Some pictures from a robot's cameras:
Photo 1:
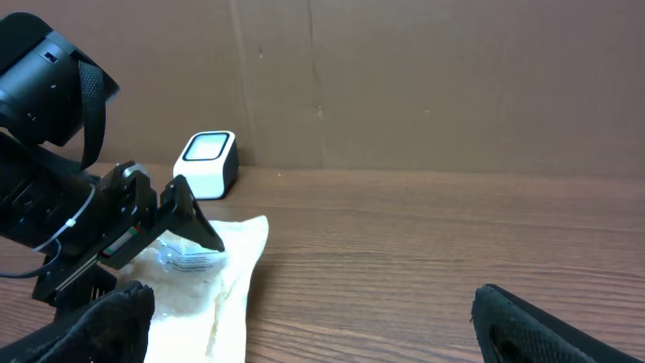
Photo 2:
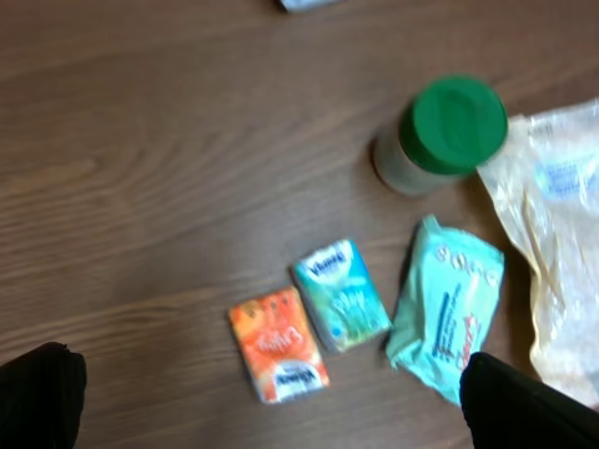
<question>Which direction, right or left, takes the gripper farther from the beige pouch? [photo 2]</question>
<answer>left</answer>
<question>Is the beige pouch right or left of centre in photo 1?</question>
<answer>left</answer>
